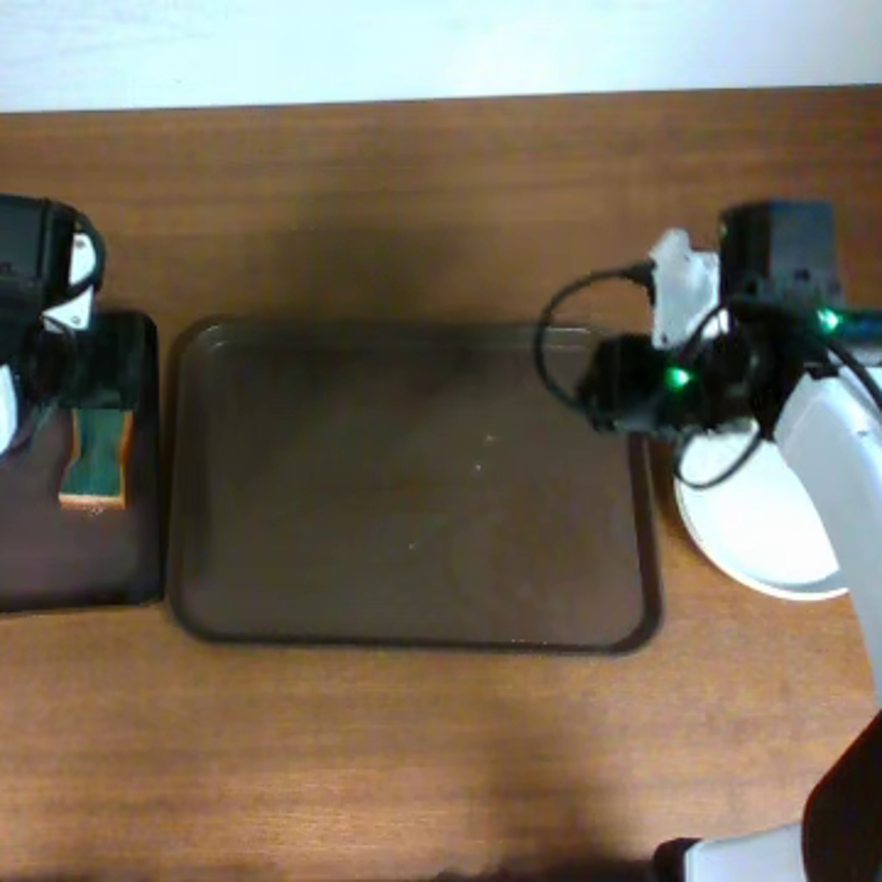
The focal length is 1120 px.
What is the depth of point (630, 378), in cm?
73.7
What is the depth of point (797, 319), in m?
0.576
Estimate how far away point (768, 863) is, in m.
0.587
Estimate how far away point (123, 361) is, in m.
0.812
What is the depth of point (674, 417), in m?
0.732
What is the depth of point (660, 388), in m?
0.729
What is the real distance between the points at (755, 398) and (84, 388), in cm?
43.9
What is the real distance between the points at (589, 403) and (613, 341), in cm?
7.6
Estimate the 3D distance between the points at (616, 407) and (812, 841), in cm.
31.3
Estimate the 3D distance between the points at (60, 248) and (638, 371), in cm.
38.3
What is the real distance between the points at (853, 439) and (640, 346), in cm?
22.7
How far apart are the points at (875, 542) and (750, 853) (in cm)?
21.4
